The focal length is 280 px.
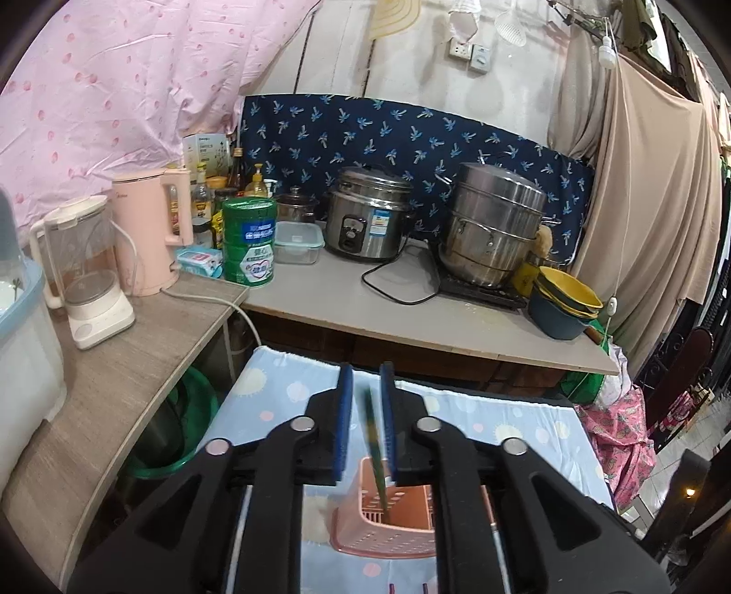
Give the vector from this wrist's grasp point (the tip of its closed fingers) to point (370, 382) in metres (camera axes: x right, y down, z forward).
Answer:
(0.007, 0.107, 0.321)

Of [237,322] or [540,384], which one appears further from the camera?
[540,384]

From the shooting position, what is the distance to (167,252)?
1.511 feet

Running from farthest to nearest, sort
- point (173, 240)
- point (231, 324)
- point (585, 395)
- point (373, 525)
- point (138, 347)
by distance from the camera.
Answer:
point (585, 395) → point (231, 324) → point (173, 240) → point (138, 347) → point (373, 525)

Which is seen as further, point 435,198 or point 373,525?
point 435,198

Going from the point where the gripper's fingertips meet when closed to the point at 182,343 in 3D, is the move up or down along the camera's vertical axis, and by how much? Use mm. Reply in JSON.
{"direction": "down", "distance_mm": 41}

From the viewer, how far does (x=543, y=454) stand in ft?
1.18

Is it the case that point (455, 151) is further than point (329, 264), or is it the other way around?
point (455, 151)

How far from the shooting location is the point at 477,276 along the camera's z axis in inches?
28.73

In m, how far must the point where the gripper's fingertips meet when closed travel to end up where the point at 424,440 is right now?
0.07

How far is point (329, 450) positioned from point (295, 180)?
1.11 m

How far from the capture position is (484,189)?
0.63 m

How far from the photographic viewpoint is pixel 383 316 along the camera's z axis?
0.61 metres

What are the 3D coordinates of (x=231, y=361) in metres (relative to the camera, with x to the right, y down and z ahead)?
(-0.338, 0.163, 0.634)

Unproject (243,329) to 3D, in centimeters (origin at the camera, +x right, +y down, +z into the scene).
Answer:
(-33.4, 9.0, 70.9)

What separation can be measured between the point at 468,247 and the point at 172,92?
963 millimetres

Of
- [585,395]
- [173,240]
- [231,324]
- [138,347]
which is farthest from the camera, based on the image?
[585,395]

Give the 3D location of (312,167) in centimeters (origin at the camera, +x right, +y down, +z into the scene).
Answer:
(-20.7, -49.2, 98.2)

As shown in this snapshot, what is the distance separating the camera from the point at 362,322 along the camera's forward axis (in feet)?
1.88

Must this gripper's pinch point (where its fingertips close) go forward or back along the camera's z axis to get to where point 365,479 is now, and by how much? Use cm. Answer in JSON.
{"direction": "forward", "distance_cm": 7.4}

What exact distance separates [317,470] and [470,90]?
1.24 m

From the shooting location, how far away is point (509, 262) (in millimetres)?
702

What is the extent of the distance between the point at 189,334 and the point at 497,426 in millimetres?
542

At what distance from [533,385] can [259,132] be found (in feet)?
4.41

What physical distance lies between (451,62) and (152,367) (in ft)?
4.29

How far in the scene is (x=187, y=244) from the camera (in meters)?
0.46

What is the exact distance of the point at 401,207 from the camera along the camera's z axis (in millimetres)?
780
